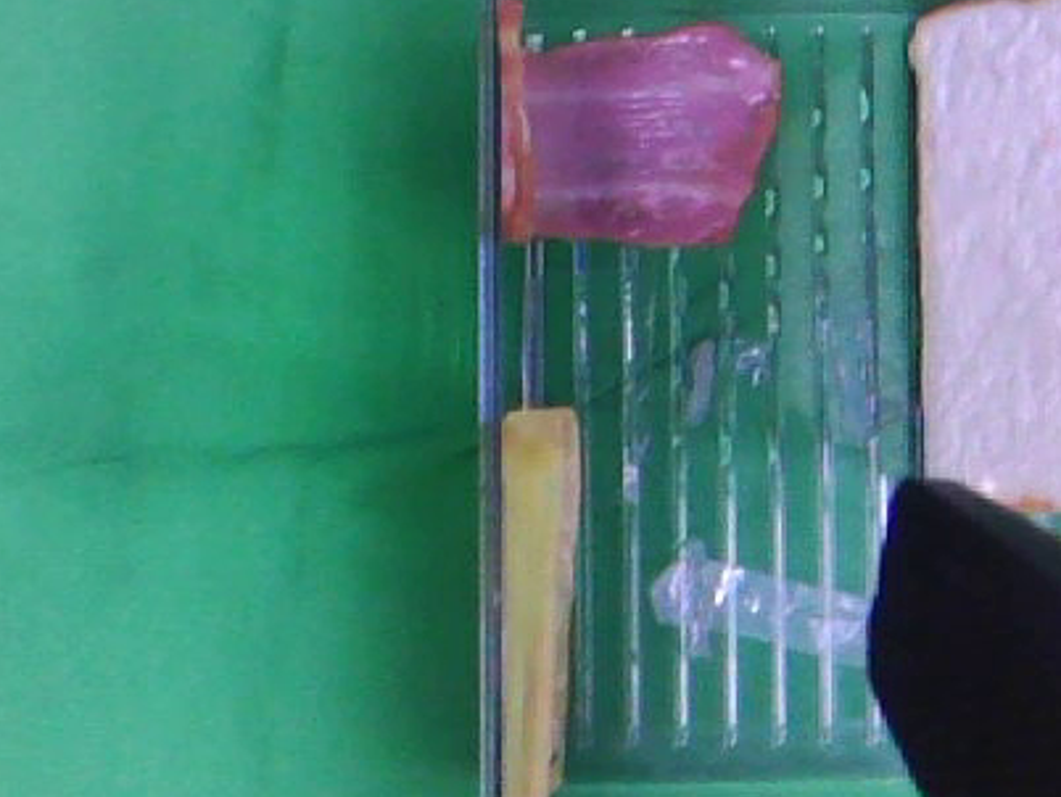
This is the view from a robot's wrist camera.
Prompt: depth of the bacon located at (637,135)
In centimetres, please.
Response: 29.6 cm.

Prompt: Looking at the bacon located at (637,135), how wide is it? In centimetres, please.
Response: 4.8 cm.

